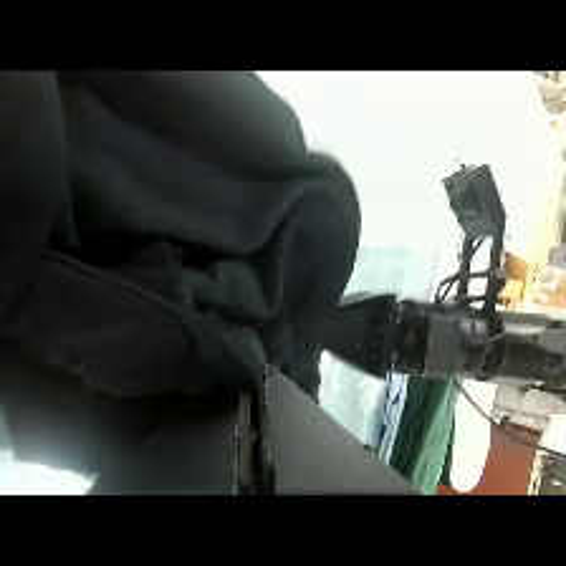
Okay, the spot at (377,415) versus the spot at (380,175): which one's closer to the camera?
The spot at (380,175)
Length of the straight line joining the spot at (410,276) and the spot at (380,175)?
17.9 cm
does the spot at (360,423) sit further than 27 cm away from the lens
Yes
